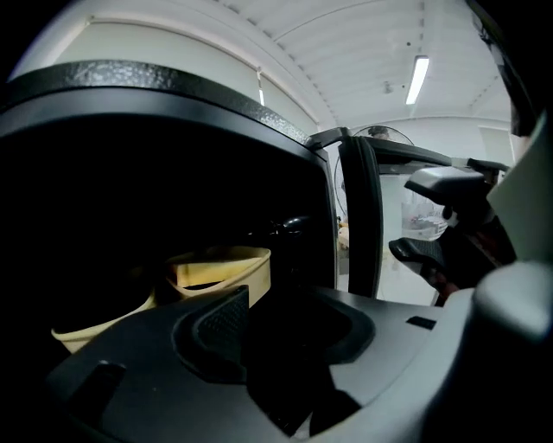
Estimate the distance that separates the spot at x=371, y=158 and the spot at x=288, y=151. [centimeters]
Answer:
10.1 centimetres
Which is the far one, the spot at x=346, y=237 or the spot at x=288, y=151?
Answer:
the spot at x=346, y=237
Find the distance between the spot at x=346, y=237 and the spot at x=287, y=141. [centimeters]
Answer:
176.9 centimetres
